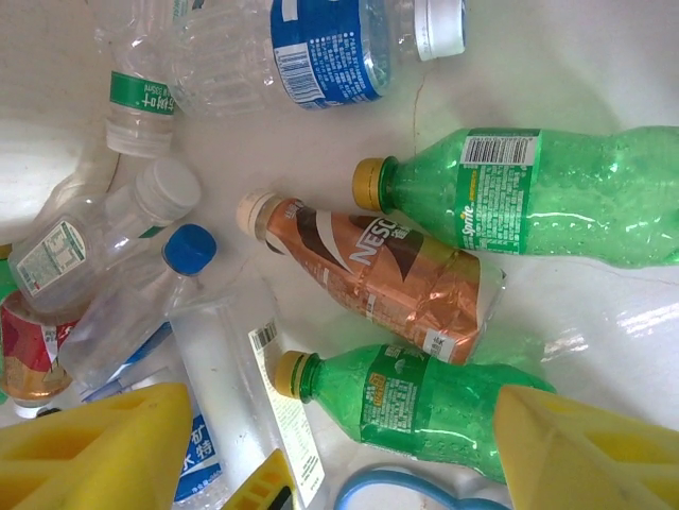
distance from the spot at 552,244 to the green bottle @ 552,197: 2 centimetres
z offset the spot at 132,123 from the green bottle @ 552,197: 9 centimetres
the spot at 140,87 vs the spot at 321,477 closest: the spot at 140,87
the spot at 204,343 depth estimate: 27 centimetres
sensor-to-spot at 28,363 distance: 34 centimetres
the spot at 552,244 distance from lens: 18 centimetres
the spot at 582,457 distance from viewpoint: 6 centimetres
